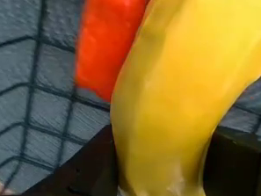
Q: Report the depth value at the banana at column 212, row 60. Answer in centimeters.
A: 7
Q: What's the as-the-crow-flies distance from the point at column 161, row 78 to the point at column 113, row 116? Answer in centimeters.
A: 2
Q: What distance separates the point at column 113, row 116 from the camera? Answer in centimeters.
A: 9
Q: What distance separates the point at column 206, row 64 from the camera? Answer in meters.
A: 0.08
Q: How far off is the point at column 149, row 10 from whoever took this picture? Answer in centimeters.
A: 8
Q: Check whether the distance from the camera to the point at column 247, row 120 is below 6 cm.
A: no
